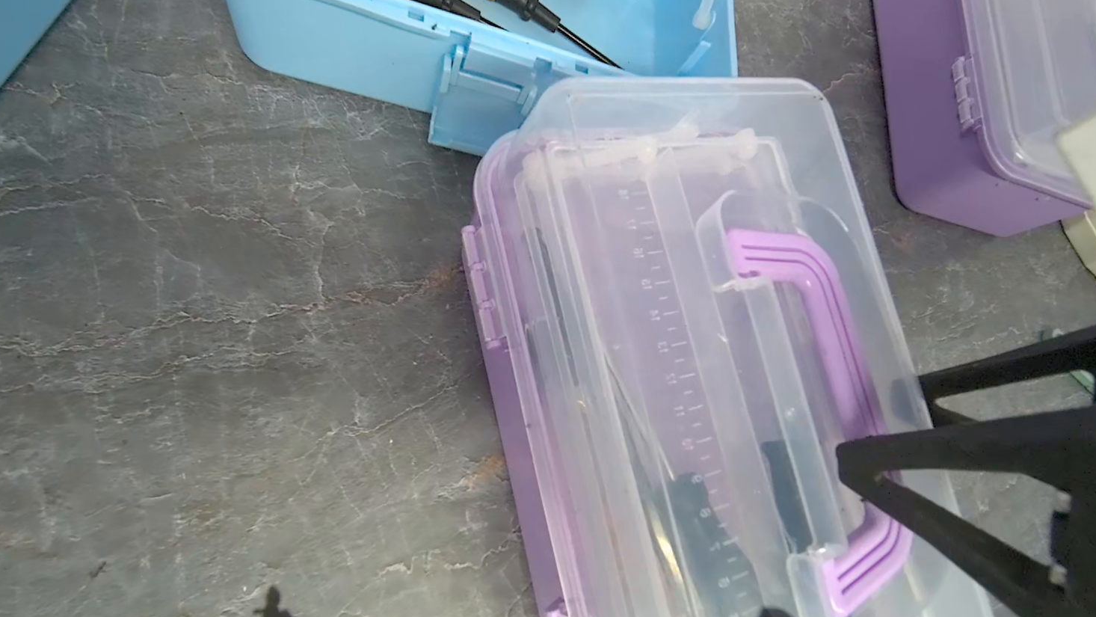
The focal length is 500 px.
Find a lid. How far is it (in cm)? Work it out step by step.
Pixel: (689, 295)
Edges: (538, 478), (912, 372)
Span in pixels = √((912 − 538)² + (478 − 372)²) = 389 px
Physical span ≈ 14.2 cm
Distance = focal length × physical span ÷ span in pixels = 500 × 14.2 ÷ 389 = 18.3 cm
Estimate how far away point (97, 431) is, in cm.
21.7
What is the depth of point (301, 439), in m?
0.242
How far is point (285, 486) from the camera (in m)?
0.236
